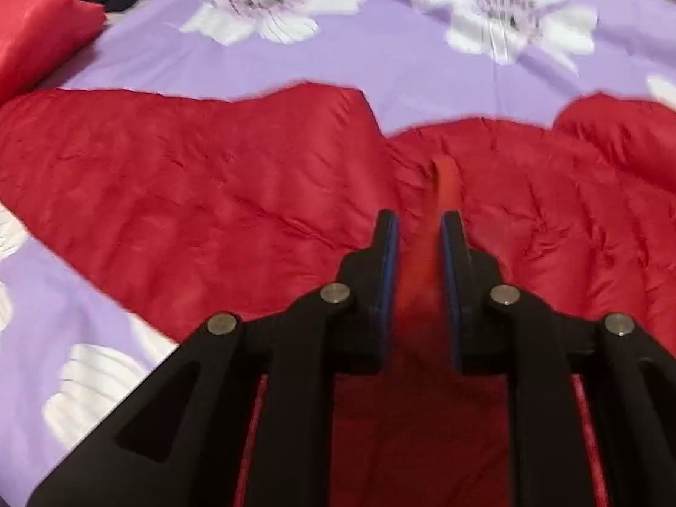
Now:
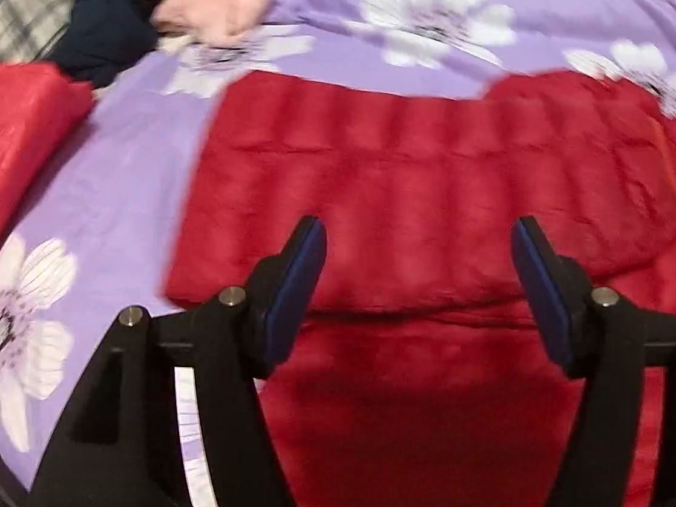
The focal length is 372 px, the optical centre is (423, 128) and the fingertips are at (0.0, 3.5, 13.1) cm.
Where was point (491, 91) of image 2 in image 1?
[573, 106]
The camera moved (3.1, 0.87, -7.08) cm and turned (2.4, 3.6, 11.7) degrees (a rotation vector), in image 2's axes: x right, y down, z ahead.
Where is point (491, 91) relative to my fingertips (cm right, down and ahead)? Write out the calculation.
Match in image 1: (573, 106)
Lens distortion: too large to triangulate
Depth by eye ≈ 33.1 cm
Right of the camera = (x - centre x) · depth / focal length = (491 - 423) · 33.1 / 372 = 6.1 cm
Down from the camera = (y - centre y) · depth / focal length = (91 - 128) · 33.1 / 372 = -3.3 cm
Offset = (right, down, depth) - fingertips = (6.1, -3.3, 33.1) - (0.0, 3.5, 13.1) = (6.1, -6.8, 20.0) cm
Between the fingers? no
